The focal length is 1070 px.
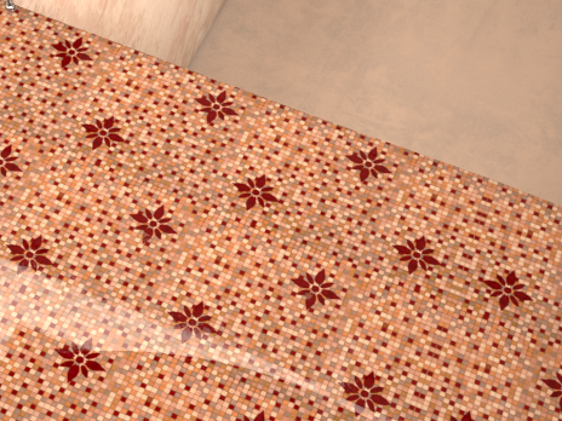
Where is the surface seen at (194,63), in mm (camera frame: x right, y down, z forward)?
(-631, -1067, 7765)

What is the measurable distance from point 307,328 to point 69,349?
2.43ft

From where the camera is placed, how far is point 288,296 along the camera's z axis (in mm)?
3393

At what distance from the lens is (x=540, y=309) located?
350cm

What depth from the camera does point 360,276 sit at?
3470 millimetres

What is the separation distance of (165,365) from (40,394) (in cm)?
38

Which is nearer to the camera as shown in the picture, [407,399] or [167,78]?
[407,399]

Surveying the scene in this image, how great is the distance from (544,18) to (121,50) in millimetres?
5345

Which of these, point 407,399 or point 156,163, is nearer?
point 407,399

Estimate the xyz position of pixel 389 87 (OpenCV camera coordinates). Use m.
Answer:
(0.77, -0.89, 7.88)

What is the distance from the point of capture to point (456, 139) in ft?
25.2

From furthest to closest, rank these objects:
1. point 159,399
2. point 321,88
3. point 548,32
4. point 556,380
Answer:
point 548,32
point 321,88
point 556,380
point 159,399

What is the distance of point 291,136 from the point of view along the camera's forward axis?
374cm

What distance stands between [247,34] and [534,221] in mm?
4640

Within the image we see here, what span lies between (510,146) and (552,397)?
180 inches

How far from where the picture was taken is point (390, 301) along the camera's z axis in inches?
135

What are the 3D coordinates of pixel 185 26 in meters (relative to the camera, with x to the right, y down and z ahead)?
(-0.64, -1.24, 7.21)

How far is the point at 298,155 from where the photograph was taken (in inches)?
146

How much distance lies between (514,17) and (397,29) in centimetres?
93

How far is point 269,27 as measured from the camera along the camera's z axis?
8.05 metres

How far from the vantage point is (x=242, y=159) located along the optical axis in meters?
3.66

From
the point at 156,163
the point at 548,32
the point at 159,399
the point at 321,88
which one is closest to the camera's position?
the point at 159,399

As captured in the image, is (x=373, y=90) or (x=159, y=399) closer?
(x=159, y=399)
